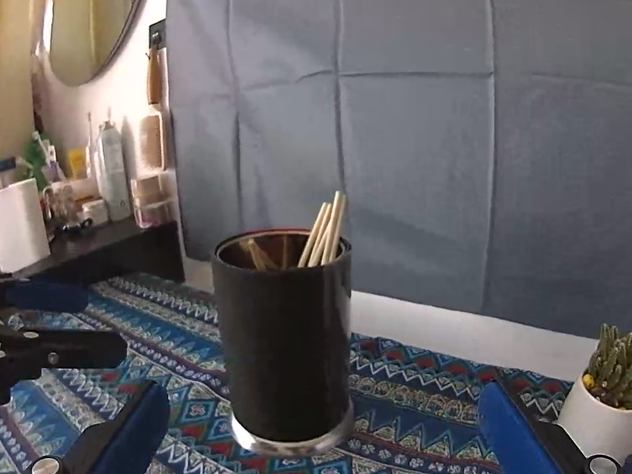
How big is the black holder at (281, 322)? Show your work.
True size ≈ 19.3 cm
Edges: (281, 230), (284, 455)
Apparent size = √((284 - 281)² + (455 - 230)²) = 225 px
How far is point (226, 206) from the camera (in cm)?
69.5
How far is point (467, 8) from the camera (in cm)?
38.1
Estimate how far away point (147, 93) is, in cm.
69.0
